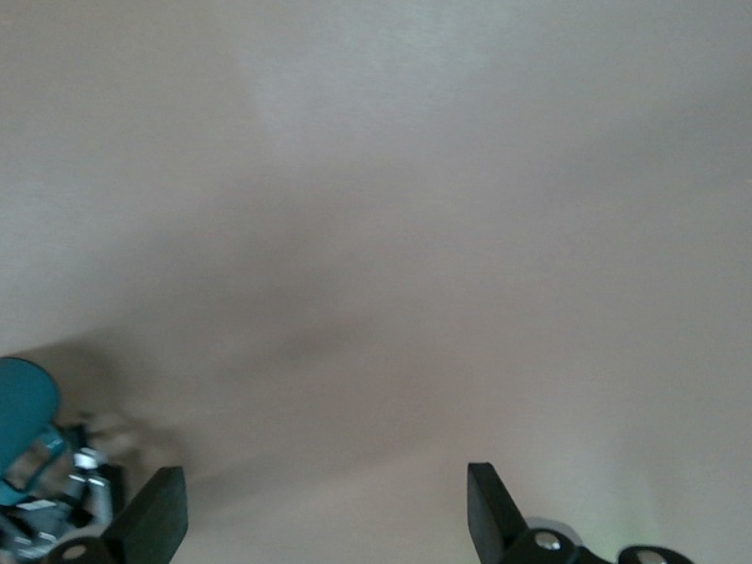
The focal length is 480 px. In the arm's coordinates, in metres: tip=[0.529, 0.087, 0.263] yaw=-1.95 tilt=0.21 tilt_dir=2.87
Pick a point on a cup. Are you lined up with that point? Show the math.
Cup: at (8, 396)
Going straight down, the gripper lands at: (336, 270)
Error right in the image: about -0.267 m
Error up in the image: about -0.086 m
Image right, in the arm's axes = (cos(yaw), sin(yaw)) = (cos(-1.95), sin(-1.95)) = (-0.370, -0.929)
Image up, in the arm's axes = (-sin(yaw), cos(yaw)) = (0.929, -0.370)
Move = error right * image right + error up * image up = -0.267 * (-0.370, -0.929) + (-0.086) * (0.929, -0.370) = (0.019, 0.280) m
Target = tip + move = (0.529, 0.087) + (0.019, 0.280) = (0.548, 0.367) m
Distance to move = sqrt(0.019^2 + 0.280^2) = 0.281 m
Lined up (within 0.02 m)? 0.281 >= 0.02, so no
